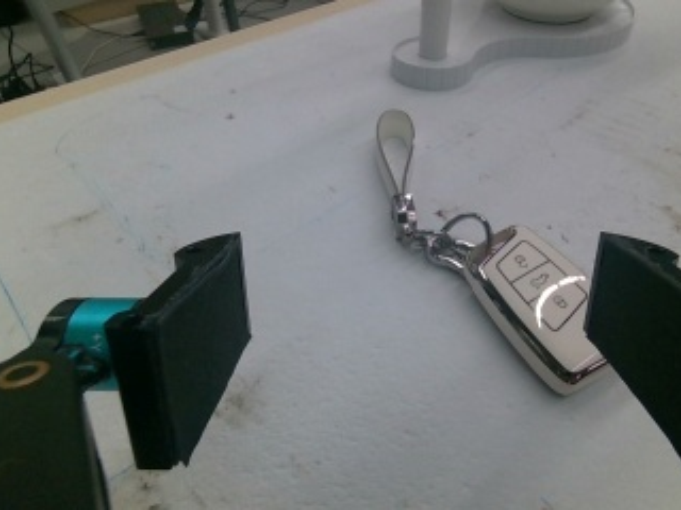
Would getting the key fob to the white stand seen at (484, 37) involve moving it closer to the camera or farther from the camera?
farther

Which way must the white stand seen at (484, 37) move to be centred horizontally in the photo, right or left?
left

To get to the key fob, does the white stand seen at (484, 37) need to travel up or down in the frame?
down

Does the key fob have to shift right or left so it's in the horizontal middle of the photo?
left

